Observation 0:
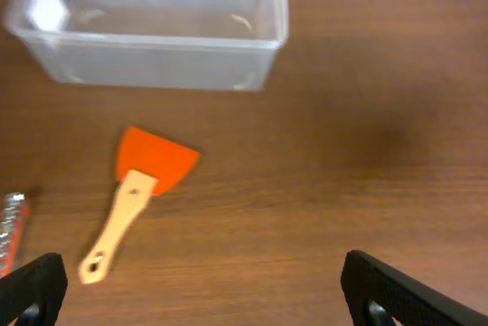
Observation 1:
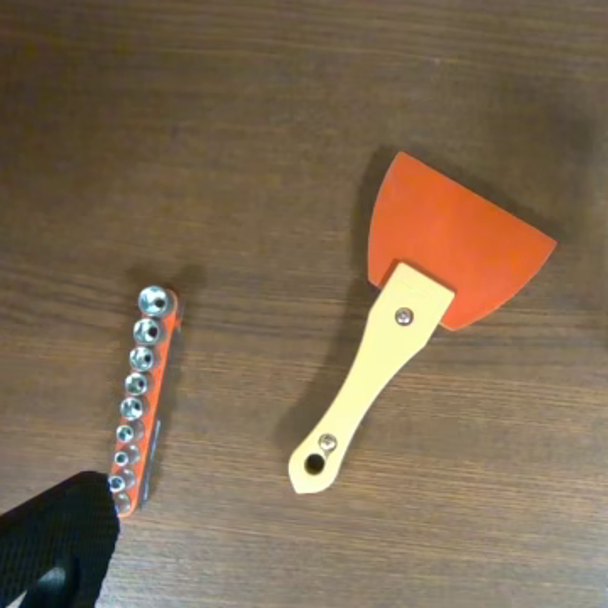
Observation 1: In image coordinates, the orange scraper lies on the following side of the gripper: right.
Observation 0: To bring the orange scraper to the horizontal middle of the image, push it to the right.
